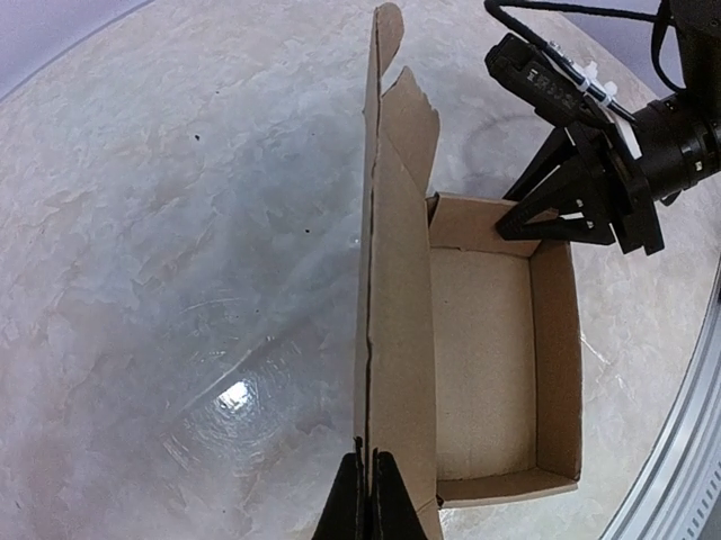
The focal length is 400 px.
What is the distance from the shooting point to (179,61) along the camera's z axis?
32.4 centimetres

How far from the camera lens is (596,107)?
0.174 metres

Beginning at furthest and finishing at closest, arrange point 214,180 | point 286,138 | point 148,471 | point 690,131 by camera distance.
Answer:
point 286,138 → point 214,180 → point 148,471 → point 690,131

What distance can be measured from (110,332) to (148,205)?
0.325ft

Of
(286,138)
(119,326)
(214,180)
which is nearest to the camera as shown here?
(119,326)

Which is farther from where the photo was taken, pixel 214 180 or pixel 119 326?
pixel 214 180

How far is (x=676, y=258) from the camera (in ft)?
1.064

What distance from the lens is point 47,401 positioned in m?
0.208

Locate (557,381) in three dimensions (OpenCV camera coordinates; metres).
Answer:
(0.121, 0.069, 0.221)

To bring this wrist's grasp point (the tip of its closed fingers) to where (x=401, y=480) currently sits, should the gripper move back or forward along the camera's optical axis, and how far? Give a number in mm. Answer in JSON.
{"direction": "back", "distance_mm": 18}

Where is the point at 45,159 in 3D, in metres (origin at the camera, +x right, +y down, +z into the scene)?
(-0.286, -0.101, 0.270)

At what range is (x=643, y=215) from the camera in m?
0.177

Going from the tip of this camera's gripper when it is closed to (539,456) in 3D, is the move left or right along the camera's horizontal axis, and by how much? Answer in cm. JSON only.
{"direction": "right", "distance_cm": 11.3}

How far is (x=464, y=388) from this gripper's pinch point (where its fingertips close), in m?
0.158

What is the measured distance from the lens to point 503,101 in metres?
0.357

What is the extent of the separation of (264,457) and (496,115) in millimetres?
349

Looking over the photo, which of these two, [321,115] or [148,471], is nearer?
[148,471]

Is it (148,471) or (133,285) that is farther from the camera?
(133,285)

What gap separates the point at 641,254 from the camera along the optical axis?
12.48 inches

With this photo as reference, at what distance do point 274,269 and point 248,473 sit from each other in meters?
0.135

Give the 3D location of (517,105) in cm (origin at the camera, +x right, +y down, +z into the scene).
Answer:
(15.8, -16.8, 36.0)

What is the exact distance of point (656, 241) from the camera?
0.612ft

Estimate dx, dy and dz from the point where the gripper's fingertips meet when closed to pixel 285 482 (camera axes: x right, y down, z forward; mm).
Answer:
(-48, 80, 124)

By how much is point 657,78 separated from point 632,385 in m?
0.477

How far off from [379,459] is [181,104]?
334 millimetres

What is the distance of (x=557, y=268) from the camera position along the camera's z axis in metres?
0.242

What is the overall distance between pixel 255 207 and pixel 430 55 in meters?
0.247
